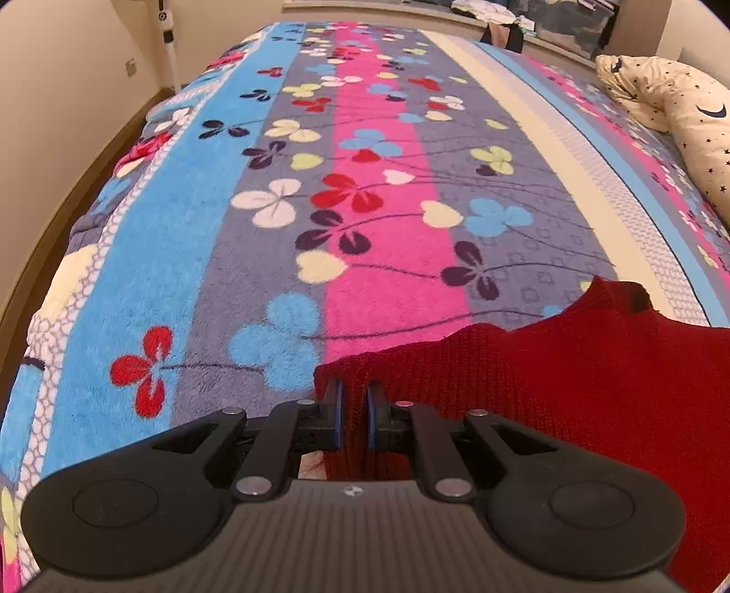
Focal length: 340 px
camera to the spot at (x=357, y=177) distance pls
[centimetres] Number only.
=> 34.3
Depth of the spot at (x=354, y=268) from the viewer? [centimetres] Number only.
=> 27.1
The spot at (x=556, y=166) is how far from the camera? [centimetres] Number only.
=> 42.3
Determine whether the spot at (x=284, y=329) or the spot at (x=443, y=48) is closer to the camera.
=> spot at (x=284, y=329)
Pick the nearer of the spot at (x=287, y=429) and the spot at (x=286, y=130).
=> spot at (x=287, y=429)
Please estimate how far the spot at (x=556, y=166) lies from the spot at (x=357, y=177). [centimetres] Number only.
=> 32.4
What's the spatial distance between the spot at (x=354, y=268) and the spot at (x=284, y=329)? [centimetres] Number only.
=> 7.8
